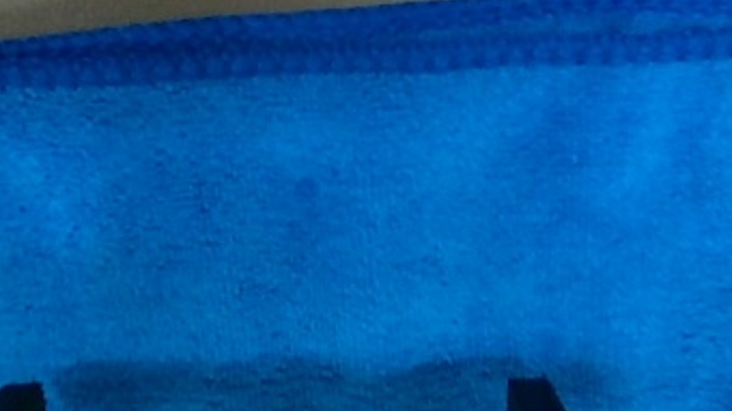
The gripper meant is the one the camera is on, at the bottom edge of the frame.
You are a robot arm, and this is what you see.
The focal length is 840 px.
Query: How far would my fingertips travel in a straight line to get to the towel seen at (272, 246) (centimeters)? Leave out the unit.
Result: 3.7
